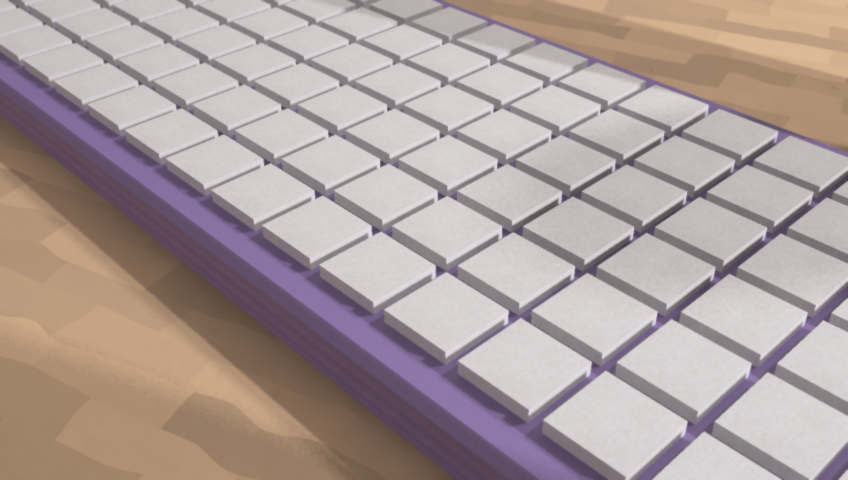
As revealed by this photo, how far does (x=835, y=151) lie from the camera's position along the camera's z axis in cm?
22.1

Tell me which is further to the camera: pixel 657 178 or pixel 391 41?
pixel 391 41

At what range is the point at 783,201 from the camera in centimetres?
19.8

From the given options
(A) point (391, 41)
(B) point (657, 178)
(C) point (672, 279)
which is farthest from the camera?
(A) point (391, 41)

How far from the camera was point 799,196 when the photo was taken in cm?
20.0

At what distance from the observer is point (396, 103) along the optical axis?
23.9cm

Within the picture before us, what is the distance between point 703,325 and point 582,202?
1.69 inches

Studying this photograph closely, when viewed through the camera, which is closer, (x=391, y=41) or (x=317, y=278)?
(x=317, y=278)

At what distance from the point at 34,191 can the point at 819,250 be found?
0.607 feet

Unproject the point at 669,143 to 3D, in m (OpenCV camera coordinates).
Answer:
(0.057, -0.023, 0.219)

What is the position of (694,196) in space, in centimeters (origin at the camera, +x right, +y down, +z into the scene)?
(5.9, -1.0, 20.5)

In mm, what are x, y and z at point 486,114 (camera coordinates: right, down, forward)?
(16, -32, 236)

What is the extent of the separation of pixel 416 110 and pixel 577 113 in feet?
0.13

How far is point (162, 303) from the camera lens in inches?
7.87

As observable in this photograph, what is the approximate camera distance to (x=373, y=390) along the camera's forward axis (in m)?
0.17

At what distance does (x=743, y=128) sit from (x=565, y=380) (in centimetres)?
10.0

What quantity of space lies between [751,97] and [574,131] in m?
0.08

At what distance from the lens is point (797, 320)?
167 millimetres

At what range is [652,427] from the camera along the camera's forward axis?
0.15 metres

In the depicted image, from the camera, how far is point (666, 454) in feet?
0.48

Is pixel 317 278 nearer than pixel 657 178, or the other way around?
pixel 317 278

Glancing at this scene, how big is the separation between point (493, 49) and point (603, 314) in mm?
116

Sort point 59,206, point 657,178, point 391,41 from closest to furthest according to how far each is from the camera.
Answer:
point 657,178 < point 59,206 < point 391,41
